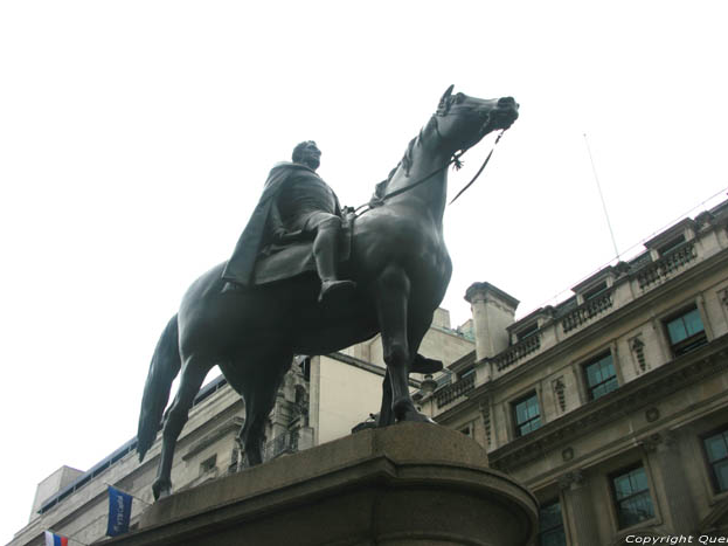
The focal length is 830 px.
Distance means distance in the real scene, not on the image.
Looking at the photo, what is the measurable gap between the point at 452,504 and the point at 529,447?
2464cm

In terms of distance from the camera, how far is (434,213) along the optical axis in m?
8.42

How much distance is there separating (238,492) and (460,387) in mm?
28440

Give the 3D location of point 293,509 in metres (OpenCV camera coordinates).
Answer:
(-0.54, 1.80, 6.34)

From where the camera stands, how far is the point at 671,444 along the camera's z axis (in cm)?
2584

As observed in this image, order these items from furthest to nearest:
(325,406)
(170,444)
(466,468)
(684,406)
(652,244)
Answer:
(325,406)
(652,244)
(684,406)
(170,444)
(466,468)

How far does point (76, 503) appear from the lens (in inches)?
2213

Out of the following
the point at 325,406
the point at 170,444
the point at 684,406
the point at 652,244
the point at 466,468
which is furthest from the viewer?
the point at 325,406

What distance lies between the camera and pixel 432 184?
8.53m

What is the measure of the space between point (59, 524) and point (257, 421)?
5369 cm

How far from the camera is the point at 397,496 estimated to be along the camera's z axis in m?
6.05

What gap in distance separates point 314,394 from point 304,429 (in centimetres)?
230

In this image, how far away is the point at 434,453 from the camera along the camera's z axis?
6389 mm

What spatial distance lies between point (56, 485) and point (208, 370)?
66.7 meters

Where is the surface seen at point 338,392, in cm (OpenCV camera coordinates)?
(-134, 620, 4327)

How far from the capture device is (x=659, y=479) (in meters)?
25.6

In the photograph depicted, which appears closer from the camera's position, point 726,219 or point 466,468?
point 466,468

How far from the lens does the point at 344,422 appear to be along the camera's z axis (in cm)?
4280

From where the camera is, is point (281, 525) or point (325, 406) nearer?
point (281, 525)

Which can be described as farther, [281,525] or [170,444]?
[170,444]

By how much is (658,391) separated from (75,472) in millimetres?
56593

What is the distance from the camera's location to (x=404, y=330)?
7500 millimetres

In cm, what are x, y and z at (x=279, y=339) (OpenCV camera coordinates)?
(-88, 70, 873)
